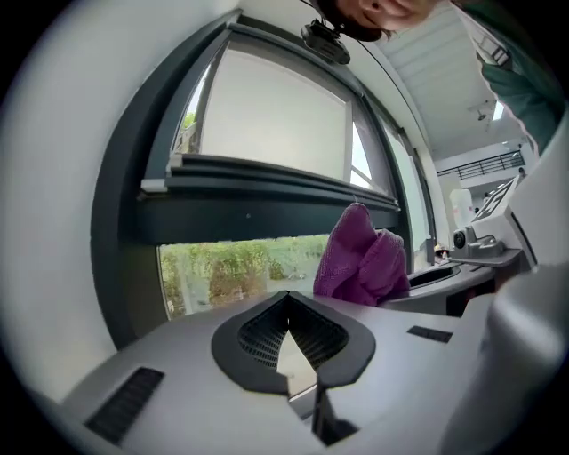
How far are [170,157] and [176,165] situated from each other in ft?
0.059

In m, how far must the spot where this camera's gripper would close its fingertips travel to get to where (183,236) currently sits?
0.157

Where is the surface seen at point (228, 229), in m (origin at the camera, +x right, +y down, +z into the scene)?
(-0.082, 0.005, 0.182)

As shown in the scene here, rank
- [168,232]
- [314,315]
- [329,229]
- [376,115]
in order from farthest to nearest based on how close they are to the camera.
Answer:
1. [376,115]
2. [329,229]
3. [168,232]
4. [314,315]

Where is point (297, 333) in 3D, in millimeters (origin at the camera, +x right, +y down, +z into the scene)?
(9, 84, 89)

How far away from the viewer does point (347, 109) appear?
2.209ft

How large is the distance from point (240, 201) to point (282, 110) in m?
0.563

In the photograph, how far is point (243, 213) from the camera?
0.631ft

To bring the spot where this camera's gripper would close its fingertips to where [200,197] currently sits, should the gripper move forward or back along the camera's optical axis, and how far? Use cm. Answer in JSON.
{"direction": "forward", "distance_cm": 5.3}

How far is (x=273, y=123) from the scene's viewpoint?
476 millimetres

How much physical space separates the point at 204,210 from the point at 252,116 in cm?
48.8

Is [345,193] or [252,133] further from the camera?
[252,133]

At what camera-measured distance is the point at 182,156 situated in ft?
0.478

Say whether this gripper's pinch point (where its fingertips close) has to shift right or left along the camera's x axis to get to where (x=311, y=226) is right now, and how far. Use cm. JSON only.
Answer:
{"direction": "right", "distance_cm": 4.2}

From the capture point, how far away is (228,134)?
1.322 ft

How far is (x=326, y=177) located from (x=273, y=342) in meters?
0.293

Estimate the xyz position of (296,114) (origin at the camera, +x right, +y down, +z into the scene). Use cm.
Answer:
(5.1, -52.7, 52.1)

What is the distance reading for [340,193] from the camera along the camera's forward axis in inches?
11.38

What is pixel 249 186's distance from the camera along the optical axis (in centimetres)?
18.9

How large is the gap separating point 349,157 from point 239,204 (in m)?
0.803

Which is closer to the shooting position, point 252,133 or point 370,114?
point 252,133

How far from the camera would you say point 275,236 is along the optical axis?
21.8 centimetres

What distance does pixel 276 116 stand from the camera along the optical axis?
479 mm

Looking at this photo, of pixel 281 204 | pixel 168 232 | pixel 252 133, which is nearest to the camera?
pixel 168 232

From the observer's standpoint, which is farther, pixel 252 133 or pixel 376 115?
pixel 376 115

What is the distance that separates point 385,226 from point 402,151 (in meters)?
1.577

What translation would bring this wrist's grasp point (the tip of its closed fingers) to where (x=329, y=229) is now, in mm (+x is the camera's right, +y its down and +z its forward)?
(85, -46, 169)
